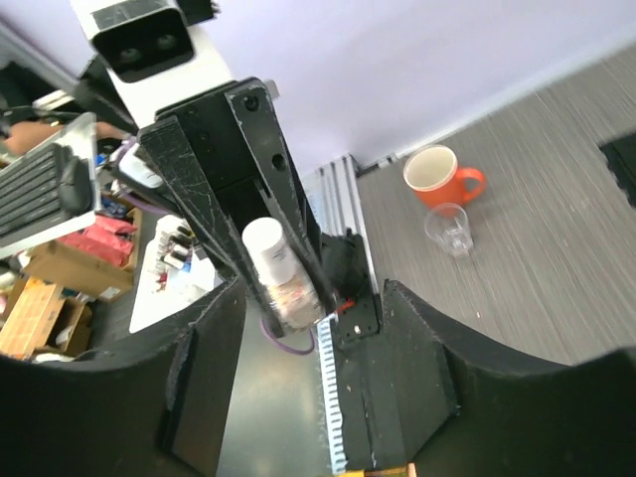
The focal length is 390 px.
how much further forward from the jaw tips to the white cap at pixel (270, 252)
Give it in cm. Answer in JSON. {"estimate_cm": 1.5}
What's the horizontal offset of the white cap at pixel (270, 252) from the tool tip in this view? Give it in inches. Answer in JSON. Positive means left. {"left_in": 0.7}
